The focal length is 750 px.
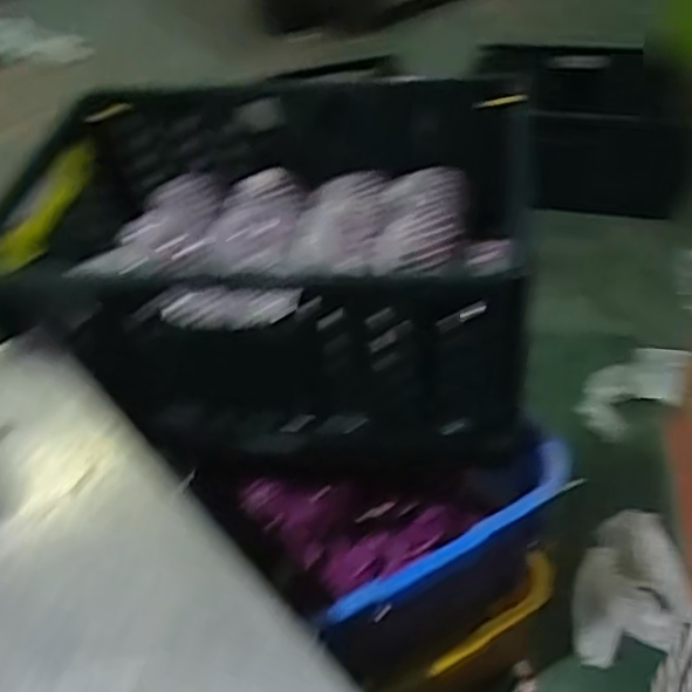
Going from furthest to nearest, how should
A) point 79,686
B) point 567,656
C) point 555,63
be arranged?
1. point 555,63
2. point 567,656
3. point 79,686

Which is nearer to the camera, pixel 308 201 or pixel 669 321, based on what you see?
pixel 308 201

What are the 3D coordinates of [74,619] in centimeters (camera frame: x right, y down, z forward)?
(-20.8, 21.0, 57.7)

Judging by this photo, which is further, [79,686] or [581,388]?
[581,388]

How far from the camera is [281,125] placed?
1.015 metres

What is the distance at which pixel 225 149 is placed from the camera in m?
1.070

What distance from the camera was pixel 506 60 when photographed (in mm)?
2068

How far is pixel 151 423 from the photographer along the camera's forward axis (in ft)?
2.996

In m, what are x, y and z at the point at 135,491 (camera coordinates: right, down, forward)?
(-0.177, 0.122, 0.635)

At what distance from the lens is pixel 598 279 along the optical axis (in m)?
1.848

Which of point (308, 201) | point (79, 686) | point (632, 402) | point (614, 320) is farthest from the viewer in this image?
point (614, 320)

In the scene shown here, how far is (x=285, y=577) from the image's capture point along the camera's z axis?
965 millimetres

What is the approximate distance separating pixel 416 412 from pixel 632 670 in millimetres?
751

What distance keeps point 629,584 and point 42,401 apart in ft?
3.504

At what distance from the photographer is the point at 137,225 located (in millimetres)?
1041

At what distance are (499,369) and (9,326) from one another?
1.728 feet

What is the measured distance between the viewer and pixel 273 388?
84.4 cm

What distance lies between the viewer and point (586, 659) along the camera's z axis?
4.115 feet

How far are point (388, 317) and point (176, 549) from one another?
287 millimetres

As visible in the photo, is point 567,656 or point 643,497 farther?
point 643,497

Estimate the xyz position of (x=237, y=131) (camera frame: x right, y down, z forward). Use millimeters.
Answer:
(-148, -292, 1036)

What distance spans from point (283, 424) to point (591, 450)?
0.968m

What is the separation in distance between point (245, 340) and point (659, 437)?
45.43 inches
